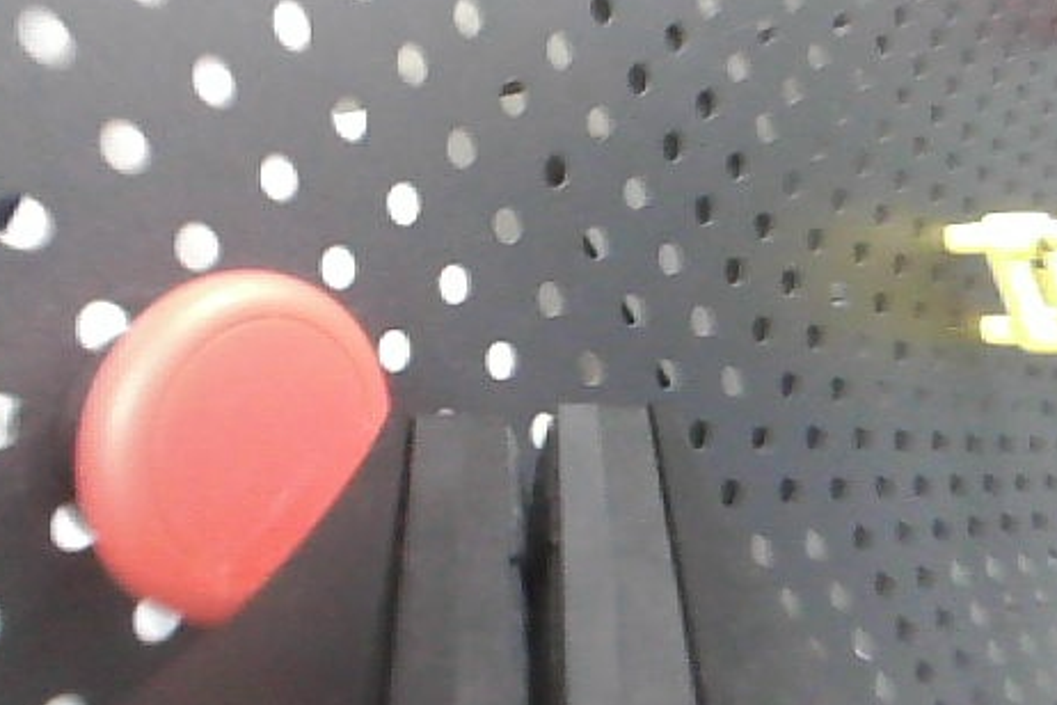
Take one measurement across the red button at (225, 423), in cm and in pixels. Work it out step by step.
True size ≈ 4.1 cm
Opposite edges: (106, 569), (329, 296)
Size in the image = √((329 - 106)² + (569 - 296)²) = 353 px
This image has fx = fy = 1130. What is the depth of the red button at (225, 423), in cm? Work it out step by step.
Distance = focal length · true size / size in the image = 1130 · 4.1 / 353 = 13.1 cm
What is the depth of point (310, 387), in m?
0.144
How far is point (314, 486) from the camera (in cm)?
14.5
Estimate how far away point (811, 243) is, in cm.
27.4
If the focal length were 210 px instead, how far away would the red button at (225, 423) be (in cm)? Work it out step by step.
Distance = focal length · true size / size in the image = 210 · 4.1 / 353 = 2.4 cm
